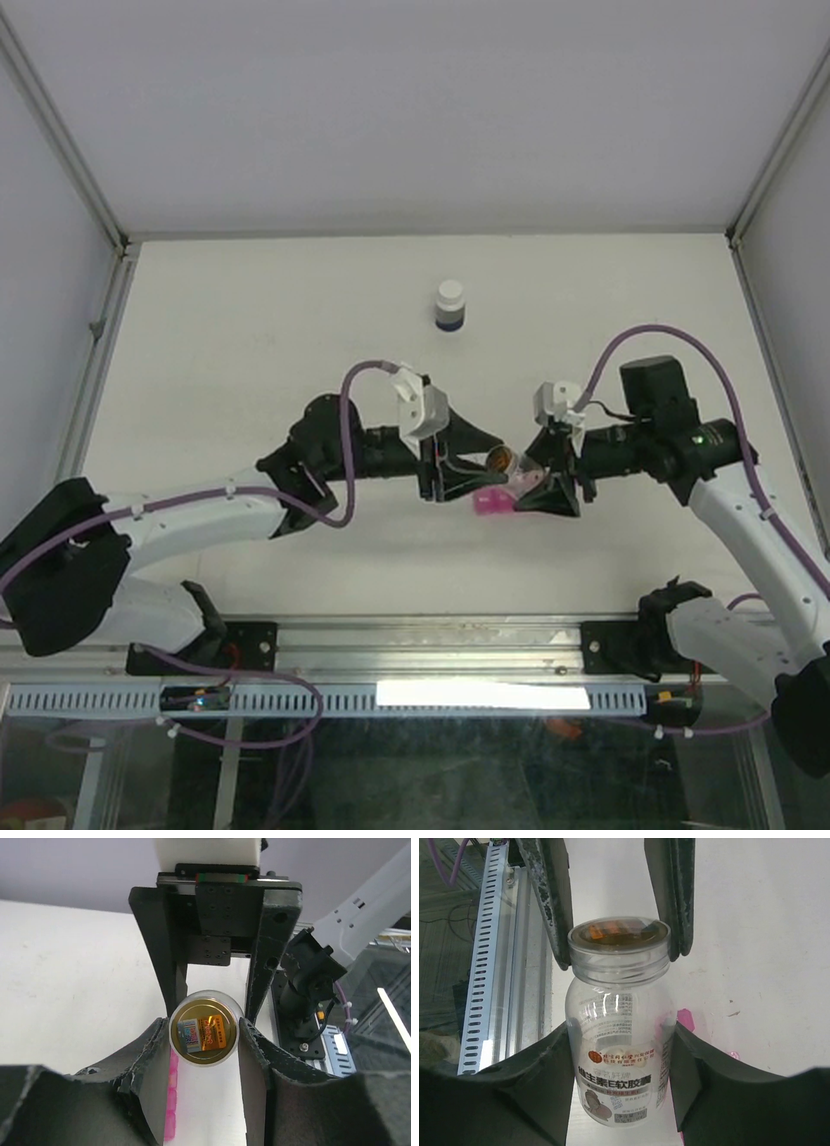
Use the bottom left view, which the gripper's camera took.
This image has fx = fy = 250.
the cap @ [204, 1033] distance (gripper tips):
1.1 centimeters
